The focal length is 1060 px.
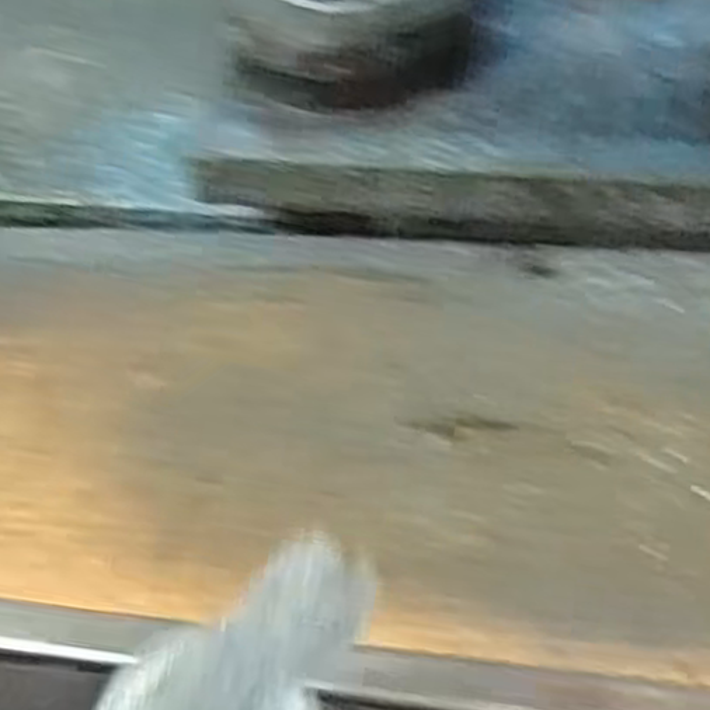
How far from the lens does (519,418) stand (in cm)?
40.4

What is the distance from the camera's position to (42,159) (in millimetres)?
561

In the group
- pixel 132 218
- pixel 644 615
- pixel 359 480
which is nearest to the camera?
pixel 644 615

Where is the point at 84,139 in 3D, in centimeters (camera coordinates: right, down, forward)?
(-14.1, -11.2, 56.6)

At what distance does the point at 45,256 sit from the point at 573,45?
0.262 m

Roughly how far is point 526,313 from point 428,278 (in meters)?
0.047

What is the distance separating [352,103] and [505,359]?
0.135m

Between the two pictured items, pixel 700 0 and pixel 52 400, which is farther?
pixel 700 0

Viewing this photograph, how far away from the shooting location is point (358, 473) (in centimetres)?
39.8

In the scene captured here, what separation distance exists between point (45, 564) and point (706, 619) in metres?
0.234

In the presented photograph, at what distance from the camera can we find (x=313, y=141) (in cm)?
46.1

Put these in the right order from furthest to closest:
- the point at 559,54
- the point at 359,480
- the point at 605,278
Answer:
the point at 559,54 > the point at 605,278 > the point at 359,480

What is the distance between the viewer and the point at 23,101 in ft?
1.907

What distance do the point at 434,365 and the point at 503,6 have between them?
0.633 feet

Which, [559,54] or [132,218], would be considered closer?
[559,54]

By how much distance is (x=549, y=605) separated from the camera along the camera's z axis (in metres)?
0.353

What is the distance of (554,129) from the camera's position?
45.1cm

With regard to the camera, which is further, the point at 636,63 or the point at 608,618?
the point at 636,63

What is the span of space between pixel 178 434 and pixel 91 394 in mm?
46

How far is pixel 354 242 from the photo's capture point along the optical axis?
47.9 cm

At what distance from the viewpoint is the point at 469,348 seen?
42.3 centimetres

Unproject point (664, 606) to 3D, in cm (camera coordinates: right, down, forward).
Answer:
(10.4, 8.5, 35.0)

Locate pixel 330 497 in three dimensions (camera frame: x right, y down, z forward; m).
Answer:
(-0.009, 0.053, 0.392)
